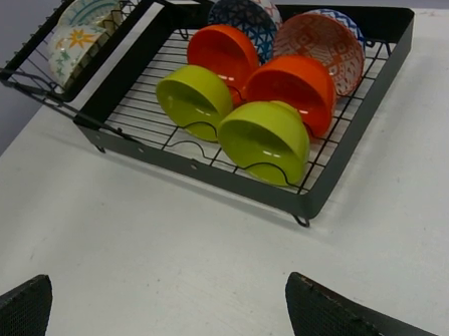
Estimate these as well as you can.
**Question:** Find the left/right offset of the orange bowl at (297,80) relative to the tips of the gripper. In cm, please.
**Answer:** right by 13.7 centimeters

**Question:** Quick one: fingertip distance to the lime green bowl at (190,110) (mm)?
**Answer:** 448 millimeters

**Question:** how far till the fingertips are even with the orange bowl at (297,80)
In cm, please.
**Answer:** 31.3 centimeters

